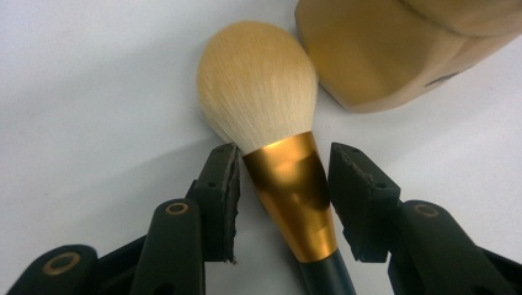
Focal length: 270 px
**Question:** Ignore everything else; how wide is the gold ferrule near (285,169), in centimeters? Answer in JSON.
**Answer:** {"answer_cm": 2.2}

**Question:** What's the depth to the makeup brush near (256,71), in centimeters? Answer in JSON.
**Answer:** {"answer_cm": 8.1}

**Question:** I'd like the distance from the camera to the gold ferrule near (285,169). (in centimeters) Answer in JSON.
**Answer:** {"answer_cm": 8.6}

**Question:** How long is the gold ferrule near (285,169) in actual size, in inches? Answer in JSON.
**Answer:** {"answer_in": 1.6}

